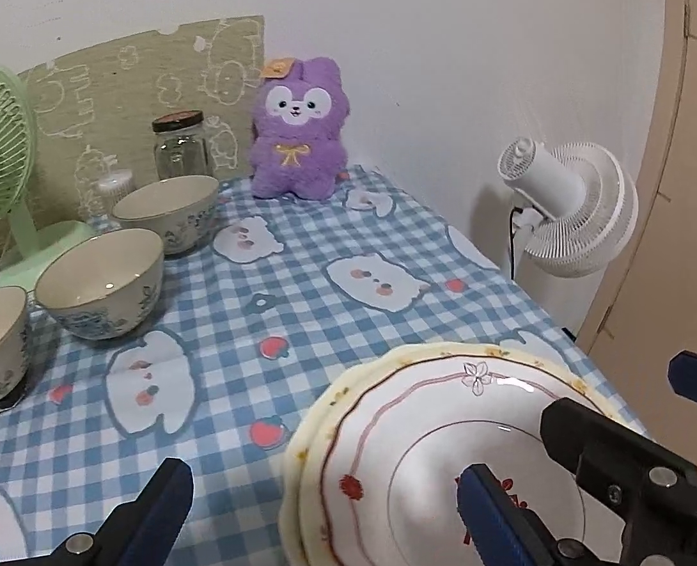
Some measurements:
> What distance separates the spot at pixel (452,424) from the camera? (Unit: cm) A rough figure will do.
21 centimetres
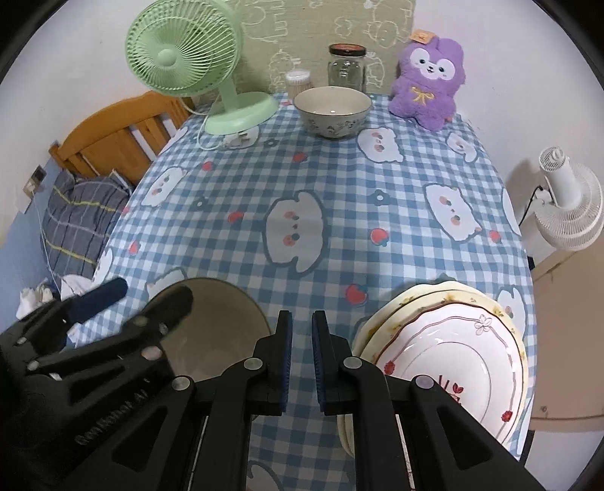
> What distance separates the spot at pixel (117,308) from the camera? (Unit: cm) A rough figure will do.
26 centimetres
